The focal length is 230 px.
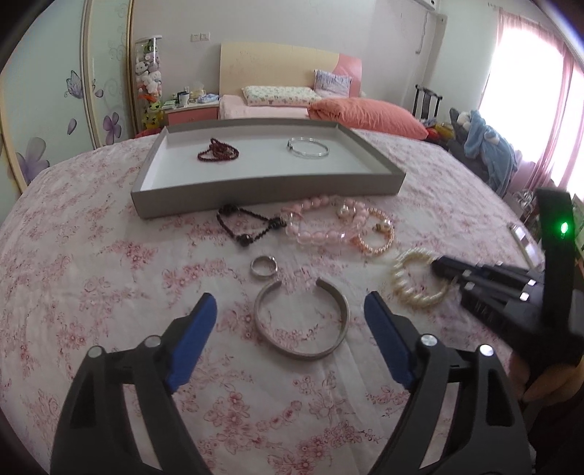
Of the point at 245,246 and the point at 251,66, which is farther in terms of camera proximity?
the point at 251,66

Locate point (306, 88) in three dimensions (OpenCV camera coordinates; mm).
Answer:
(146, -1442, 1817)

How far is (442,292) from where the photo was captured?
17.2 centimetres

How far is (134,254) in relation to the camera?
167mm

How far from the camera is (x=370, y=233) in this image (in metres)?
0.23

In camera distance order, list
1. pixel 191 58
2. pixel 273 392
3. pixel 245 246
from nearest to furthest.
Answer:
1. pixel 273 392
2. pixel 245 246
3. pixel 191 58

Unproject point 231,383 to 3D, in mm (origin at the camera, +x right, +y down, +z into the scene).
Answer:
(-37, 89, 114)

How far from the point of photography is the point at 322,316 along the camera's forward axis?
6.11 inches

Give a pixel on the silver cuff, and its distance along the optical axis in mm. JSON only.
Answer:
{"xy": [303, 322], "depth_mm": 151}

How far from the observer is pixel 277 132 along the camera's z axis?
37.2 centimetres

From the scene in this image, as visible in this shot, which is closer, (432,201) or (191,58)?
(432,201)

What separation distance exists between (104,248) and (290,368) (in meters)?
0.20

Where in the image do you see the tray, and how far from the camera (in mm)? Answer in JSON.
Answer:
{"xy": [266, 190], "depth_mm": 220}

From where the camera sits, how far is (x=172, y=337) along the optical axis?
0.07 metres

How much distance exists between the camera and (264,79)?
1.73m

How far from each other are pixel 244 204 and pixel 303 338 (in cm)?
14.4

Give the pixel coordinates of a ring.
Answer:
(264,267)

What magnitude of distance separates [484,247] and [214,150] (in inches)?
16.76

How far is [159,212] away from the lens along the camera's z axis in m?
0.20

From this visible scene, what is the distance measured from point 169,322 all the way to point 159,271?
0.05 metres
